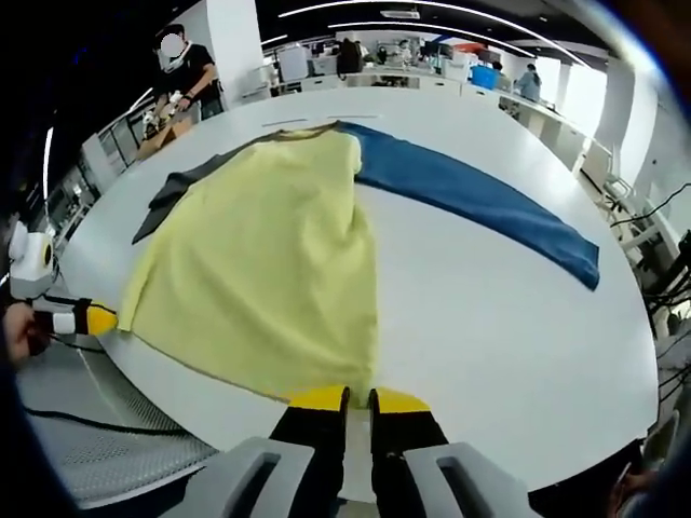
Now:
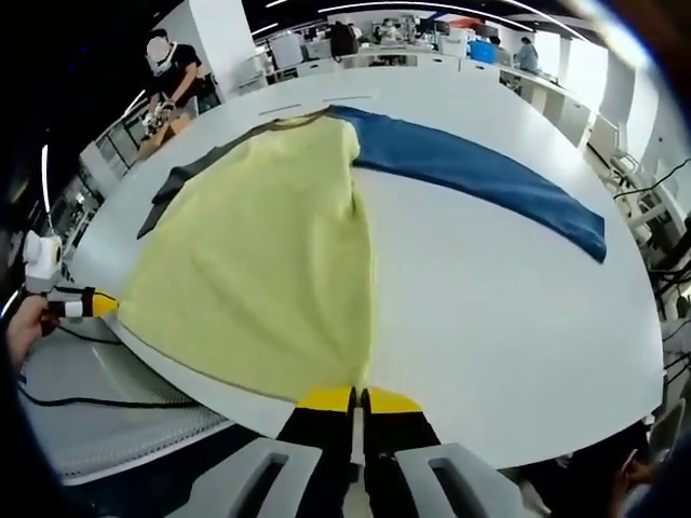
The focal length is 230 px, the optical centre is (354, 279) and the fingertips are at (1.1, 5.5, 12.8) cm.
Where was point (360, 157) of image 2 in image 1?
[361, 174]
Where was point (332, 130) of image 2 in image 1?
[338, 143]
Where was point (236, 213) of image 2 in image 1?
[239, 221]
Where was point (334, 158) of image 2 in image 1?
[339, 171]
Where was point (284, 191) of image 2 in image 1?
[287, 202]
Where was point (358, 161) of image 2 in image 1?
[360, 177]
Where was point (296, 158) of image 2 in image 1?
[301, 169]
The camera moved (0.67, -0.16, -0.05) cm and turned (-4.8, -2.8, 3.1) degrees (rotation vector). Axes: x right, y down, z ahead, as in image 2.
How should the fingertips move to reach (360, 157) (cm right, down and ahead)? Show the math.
In image 1: (361, 174)
Lens distortion: small
With the camera's turn undone = (361, 174) rotated by (4.8, 2.8, -3.1) degrees = (366, 149)
Shift in y = 149 - 157 = -8 px, too small to triangulate
Estimated depth ≈ 22.7 cm
Right of the camera ≈ 0.7 cm
Down from the camera ≈ -13.5 cm
From the fingertips = (right, down, depth) - fingertips = (0.7, -13.5, 22.7) - (1.1, 5.5, 12.8) = (-0.4, -19.0, 9.9) cm
Is that point where the fingertips would close? no
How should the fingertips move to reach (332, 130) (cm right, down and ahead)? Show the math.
In image 1: (338, 143)
Lens distortion: too large to triangulate
Estimated depth ≈ 24.0 cm
Right of the camera ≈ -2.8 cm
Down from the camera ≈ -18.6 cm
From the fingertips = (right, down, depth) - fingertips = (-2.8, -18.6, 24.0) - (1.1, 5.5, 12.8) = (-3.9, -24.1, 11.2) cm
Is that point where the fingertips would close? no
